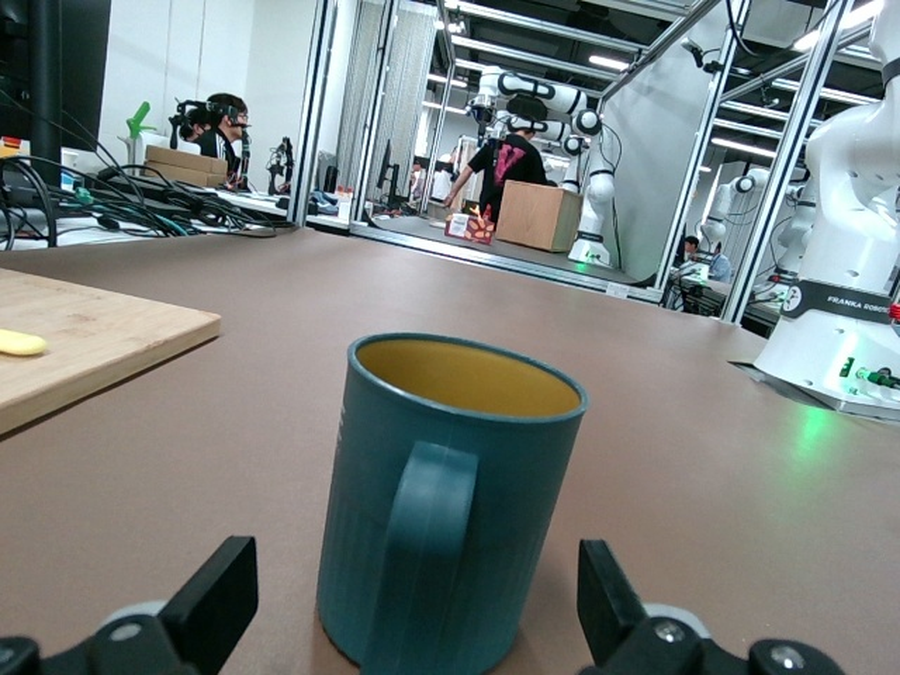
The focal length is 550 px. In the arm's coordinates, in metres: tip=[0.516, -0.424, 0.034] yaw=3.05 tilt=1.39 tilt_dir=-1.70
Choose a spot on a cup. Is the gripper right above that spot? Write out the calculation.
Cup: pixel (457, 432)
Where the gripper would land: (395, 667)
Offset right in the image: about 0.002 m
Offset up in the image: about -0.011 m, after correcting for the viewing angle (in raw pixels, the point is above the landing spot)
Image right, in the arm's axes = (cos(yaw), sin(yaw)) = (cos(3.05), sin(3.05)) = (-0.996, 0.091)
Image up, in the arm's axes = (-sin(yaw), cos(yaw)) = (-0.091, -0.996)
Move = offset right * image right + offset up * image up = 0.002 * (-0.996, 0.091) + (-0.011) * (-0.091, -0.996) = (-0.001, 0.011) m
Target = tip + move = (0.516, -0.424) + (-0.001, 0.011) = (0.515, -0.413) m
Distance to move = sqrt((-0.001)^2 + 0.011^2) = 0.011 m
Lined up (within 0.02 m)? 0.011 < 0.02, so yes
